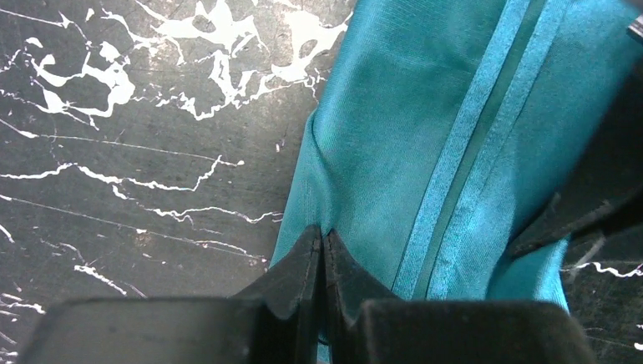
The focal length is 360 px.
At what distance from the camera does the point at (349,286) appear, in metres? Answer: 0.085 m
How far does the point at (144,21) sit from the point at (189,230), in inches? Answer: 3.6 in
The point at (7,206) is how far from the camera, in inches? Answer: 6.6 in
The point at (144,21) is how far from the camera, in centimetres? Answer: 14.7 cm
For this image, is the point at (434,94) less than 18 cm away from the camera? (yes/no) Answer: Yes
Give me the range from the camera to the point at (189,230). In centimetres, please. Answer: 16.9 cm
